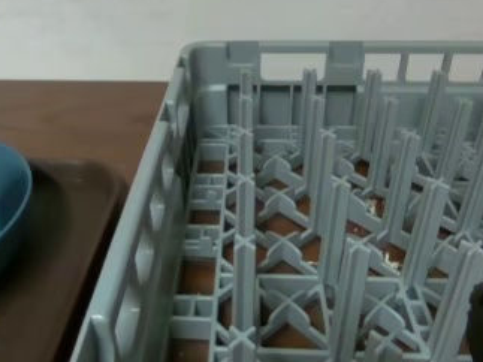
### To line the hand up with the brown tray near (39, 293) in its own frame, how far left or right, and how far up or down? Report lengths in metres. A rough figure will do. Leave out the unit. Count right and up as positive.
-0.12, -0.15

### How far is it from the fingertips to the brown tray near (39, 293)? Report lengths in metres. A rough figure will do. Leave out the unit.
0.27

